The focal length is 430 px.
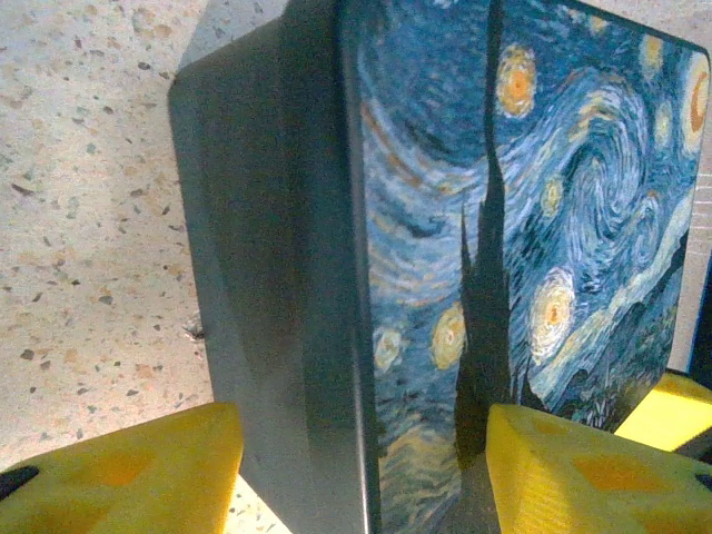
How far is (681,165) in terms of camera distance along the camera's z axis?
0.147 m

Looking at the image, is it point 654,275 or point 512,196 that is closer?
point 512,196

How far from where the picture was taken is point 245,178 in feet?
0.270

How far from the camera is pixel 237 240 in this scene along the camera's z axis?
0.091m

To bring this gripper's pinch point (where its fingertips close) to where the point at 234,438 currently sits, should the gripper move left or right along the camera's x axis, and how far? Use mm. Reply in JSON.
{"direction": "left", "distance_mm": 27}

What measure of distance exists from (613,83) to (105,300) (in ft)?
0.443

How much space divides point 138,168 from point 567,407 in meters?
0.130

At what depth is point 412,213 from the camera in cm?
6.6

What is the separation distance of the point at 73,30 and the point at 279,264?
73 millimetres

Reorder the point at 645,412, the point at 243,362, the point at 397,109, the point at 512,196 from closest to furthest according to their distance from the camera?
the point at 397,109, the point at 512,196, the point at 243,362, the point at 645,412

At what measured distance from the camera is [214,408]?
84mm

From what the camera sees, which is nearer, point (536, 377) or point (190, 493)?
point (190, 493)

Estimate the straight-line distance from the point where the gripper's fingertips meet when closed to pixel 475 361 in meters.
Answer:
0.029

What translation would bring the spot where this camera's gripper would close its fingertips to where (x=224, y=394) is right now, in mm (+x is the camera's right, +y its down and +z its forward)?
(-38, 2, 28)

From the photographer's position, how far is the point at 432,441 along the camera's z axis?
0.259ft

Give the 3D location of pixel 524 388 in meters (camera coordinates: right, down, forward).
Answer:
(0.039, 0.028, 0.099)

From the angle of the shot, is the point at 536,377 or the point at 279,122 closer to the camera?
the point at 279,122

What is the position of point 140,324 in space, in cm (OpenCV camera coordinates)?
(-5.7, 1.5, 11.4)

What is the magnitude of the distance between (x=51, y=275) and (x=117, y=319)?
1.8 cm

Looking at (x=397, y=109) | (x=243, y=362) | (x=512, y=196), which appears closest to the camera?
(x=397, y=109)

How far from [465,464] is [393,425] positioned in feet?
0.088

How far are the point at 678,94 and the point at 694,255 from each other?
463 millimetres

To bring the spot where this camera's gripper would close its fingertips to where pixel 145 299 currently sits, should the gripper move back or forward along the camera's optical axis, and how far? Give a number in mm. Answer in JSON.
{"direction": "forward", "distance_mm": 21}

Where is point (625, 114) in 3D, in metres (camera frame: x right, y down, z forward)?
(0.069, -0.039, 0.110)

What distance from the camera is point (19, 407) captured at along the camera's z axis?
9.9cm

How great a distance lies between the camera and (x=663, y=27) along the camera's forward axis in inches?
12.52

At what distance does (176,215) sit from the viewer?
115 millimetres
